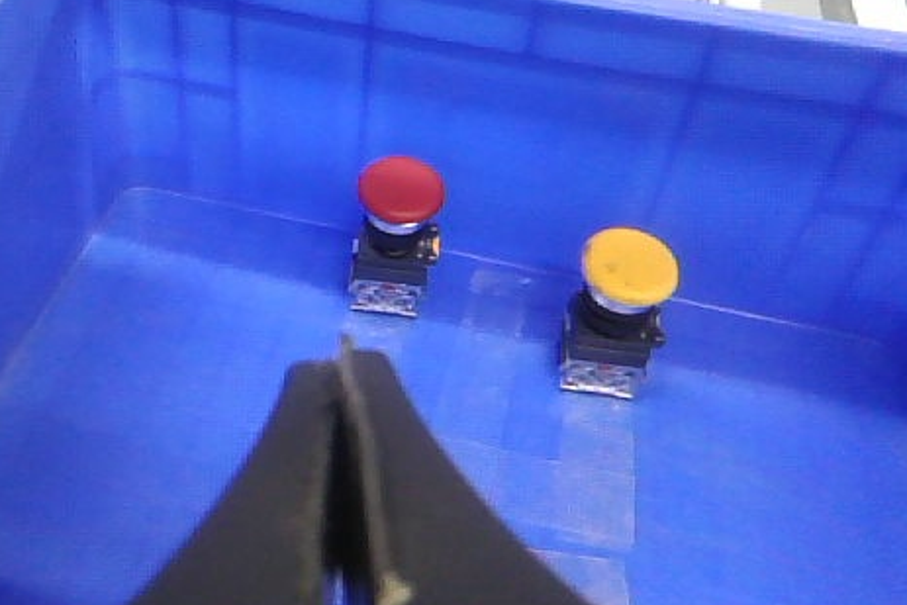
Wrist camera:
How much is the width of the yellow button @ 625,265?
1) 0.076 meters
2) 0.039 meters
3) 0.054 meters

2)

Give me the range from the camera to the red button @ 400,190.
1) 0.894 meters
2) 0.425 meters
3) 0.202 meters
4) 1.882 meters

2)

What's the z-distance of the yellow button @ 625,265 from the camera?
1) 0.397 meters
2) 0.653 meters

1)

